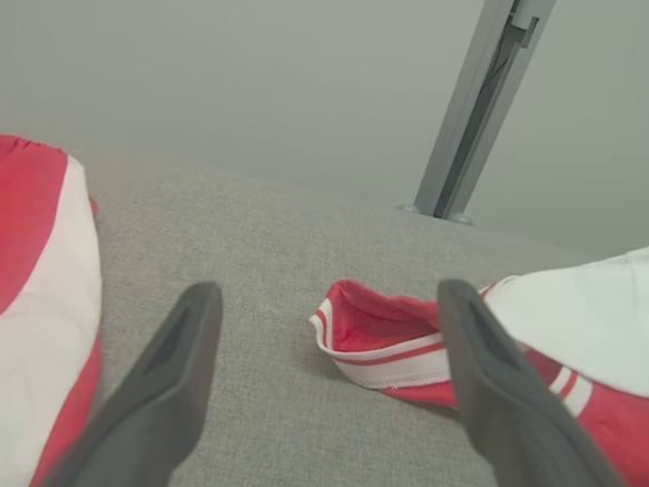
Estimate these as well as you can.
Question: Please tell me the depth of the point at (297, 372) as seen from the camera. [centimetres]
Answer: Roughly 23.8 cm.

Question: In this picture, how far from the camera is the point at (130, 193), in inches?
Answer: Roughly 13.7 in.

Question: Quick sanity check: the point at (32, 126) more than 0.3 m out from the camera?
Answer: Yes.

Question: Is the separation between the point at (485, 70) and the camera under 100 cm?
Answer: Yes.

